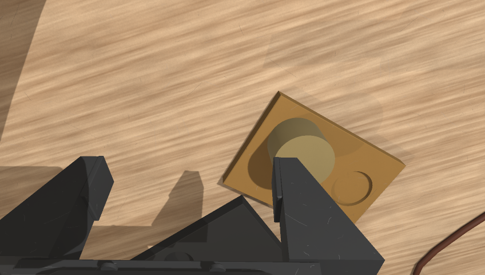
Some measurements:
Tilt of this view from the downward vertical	26 deg
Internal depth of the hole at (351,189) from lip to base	0.003 m
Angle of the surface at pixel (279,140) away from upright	0 deg
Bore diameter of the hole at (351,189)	0.034 m
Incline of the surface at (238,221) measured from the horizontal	0 deg
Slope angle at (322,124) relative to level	1 deg
